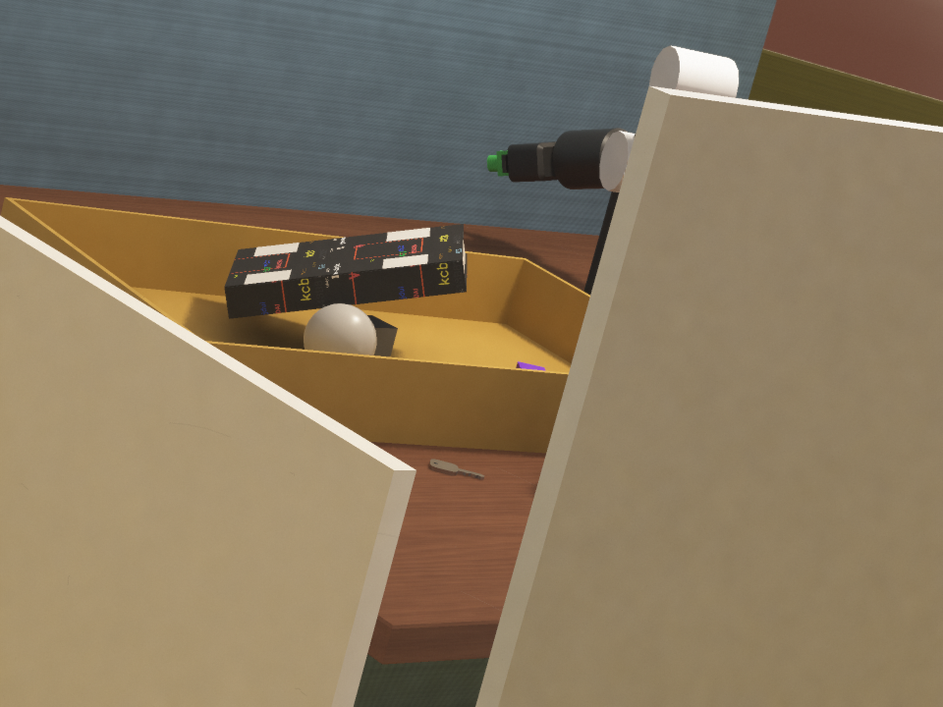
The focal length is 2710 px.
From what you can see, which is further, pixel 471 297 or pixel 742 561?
pixel 471 297

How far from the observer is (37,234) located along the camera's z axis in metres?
2.432

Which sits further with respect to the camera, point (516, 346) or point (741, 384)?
point (516, 346)

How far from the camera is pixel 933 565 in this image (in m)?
2.046

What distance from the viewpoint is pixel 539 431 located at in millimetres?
2404

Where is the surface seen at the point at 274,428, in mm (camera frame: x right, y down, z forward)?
(-139, 53, 1912)

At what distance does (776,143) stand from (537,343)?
3.455 ft

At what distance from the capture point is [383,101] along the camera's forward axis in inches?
125.05

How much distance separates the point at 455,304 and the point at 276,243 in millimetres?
234

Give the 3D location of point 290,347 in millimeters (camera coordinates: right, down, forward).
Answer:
(-169, -6, 2529)

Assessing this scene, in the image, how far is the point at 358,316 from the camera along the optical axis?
244.7 centimetres

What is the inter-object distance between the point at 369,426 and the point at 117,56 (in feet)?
2.564

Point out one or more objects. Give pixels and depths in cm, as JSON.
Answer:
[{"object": "book", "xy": [347, 271], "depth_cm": 247.0}, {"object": "key", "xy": [451, 469], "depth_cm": 227.5}]

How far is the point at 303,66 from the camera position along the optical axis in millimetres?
3082

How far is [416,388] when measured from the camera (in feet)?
7.592

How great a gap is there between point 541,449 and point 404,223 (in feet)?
2.854

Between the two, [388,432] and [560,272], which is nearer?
[388,432]

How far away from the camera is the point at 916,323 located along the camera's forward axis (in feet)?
6.328
